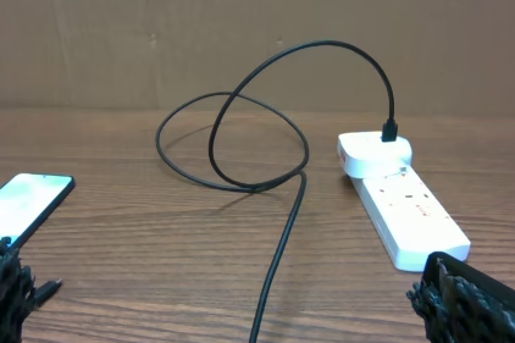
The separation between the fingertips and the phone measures 14.9 inches.
